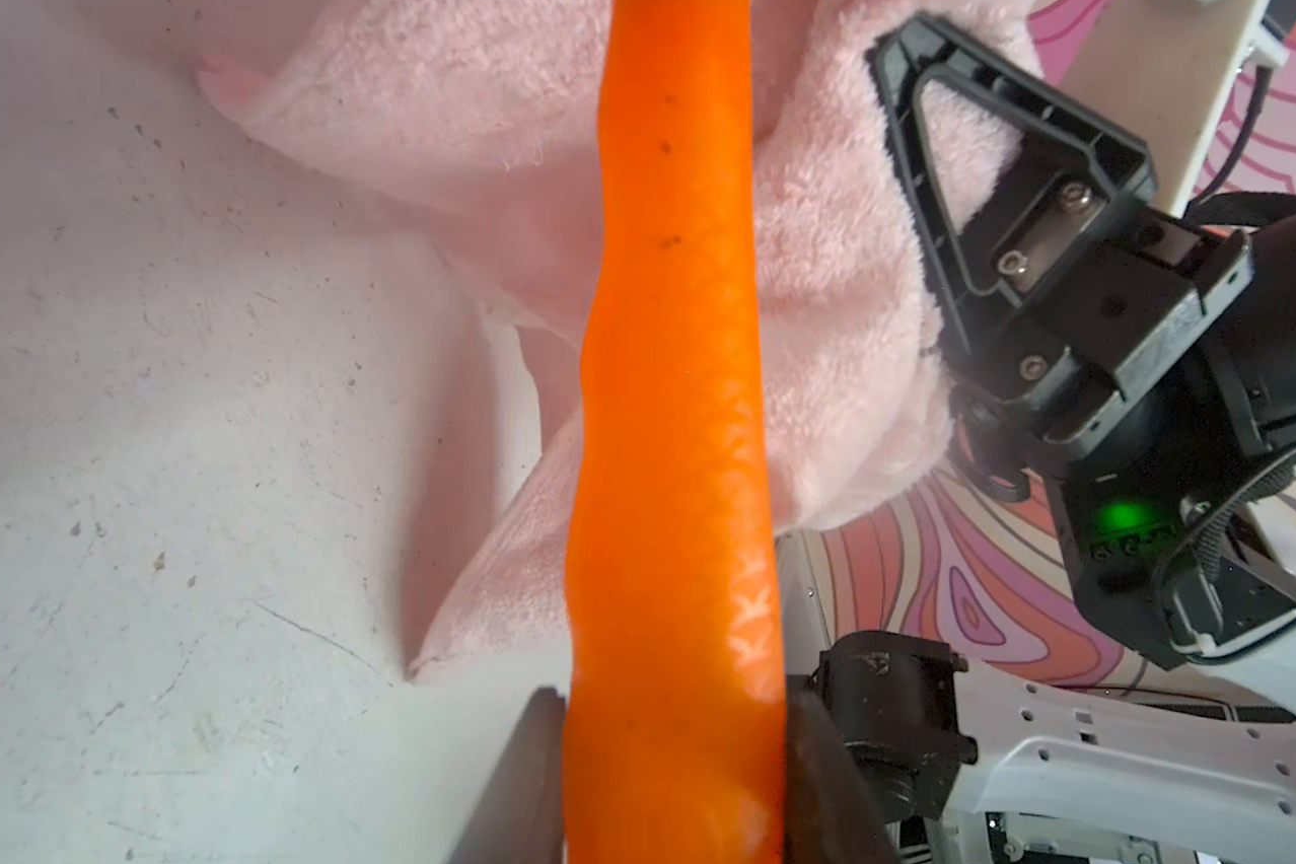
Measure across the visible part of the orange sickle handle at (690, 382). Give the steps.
Real size ≈ 2.2 cm
Opposite edges: (583, 381), (760, 383)
Apparent size = √((760 − 583)² + (383 − 381)²) = 177 px
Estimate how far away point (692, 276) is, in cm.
8.3
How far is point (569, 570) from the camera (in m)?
0.080
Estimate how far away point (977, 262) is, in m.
0.171
